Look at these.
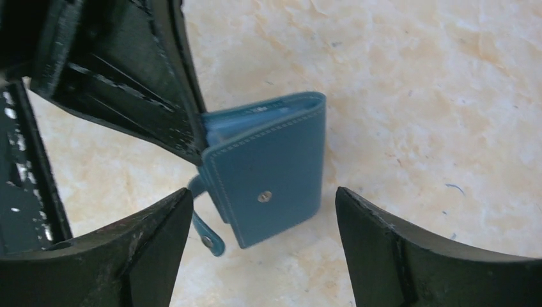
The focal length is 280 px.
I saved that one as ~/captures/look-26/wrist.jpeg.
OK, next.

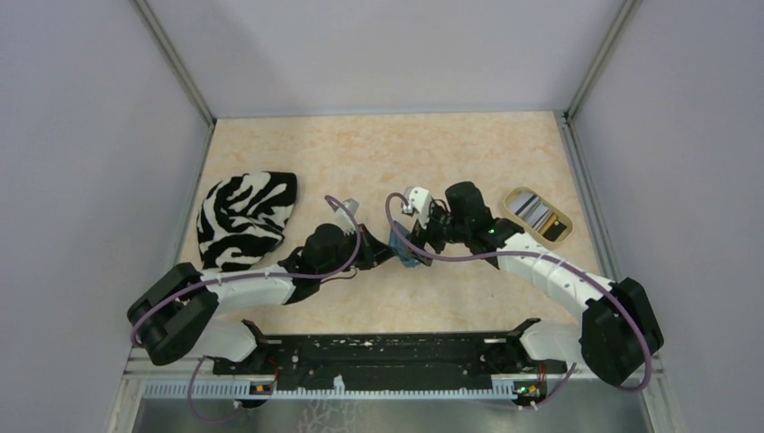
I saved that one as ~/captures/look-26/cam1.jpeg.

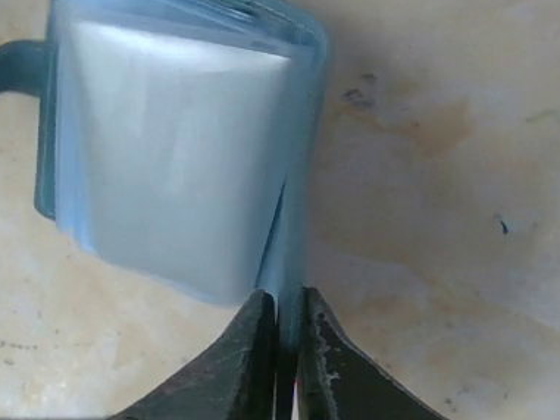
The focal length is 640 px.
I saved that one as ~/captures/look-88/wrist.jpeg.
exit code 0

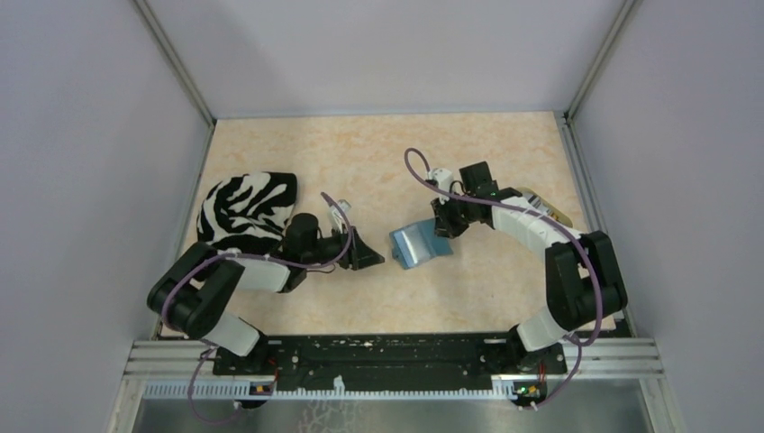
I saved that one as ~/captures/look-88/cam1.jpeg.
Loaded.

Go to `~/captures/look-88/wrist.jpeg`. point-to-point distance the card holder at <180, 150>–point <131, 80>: 21 mm
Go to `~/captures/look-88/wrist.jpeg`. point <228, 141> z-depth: 157 mm
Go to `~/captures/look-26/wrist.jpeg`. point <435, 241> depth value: 81 mm
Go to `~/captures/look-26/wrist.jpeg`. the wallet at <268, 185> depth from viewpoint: 164 mm
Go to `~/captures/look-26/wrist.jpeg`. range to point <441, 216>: 268 mm
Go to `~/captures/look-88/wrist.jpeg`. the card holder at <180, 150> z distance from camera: 162 mm
